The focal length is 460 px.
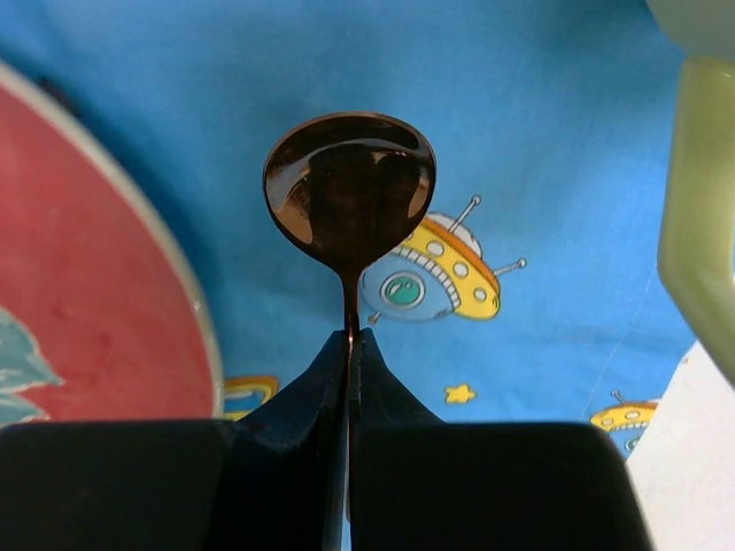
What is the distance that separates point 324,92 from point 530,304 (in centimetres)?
9.9

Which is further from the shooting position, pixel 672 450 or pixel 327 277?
pixel 672 450

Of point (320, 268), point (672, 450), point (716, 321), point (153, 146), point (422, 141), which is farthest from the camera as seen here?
point (672, 450)

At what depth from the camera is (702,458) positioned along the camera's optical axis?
0.696ft

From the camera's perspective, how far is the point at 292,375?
0.578 feet

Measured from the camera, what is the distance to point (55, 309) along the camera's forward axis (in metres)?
0.15

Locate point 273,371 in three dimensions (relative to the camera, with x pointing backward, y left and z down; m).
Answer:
(-0.175, 0.037, 0.036)

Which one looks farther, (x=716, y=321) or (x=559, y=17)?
(x=559, y=17)

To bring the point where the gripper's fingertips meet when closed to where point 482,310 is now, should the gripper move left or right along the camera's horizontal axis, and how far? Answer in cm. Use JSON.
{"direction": "right", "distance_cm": 4.5}

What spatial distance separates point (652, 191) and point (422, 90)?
0.08m

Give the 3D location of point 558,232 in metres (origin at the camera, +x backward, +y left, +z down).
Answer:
(-0.146, -0.061, -0.015)

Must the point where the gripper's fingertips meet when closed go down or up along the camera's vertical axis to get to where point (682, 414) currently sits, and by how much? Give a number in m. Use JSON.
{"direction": "down", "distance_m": 0.040}

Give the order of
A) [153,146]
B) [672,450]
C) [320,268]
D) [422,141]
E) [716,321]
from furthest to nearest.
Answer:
[672,450] > [320,268] > [153,146] > [422,141] > [716,321]

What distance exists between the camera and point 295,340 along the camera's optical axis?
0.17 meters

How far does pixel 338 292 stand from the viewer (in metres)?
0.16

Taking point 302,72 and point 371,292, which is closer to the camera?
point 302,72

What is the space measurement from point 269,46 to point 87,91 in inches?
2.02

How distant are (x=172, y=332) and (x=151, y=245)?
3.3 cm

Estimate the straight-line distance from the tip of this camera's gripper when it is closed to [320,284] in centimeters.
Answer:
2.1

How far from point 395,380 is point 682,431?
177mm

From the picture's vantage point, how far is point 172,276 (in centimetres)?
12.9

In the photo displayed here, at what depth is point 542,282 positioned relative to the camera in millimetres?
156

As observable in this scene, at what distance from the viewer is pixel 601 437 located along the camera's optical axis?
0.03 m

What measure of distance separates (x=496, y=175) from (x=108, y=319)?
134 mm

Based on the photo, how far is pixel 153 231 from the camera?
0.12 metres

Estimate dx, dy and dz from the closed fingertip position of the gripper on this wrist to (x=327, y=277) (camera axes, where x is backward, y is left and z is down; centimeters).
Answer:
(-0.3, 0.9, -2.0)

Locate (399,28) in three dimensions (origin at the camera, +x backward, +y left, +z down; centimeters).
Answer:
(-11.5, -0.7, -6.4)
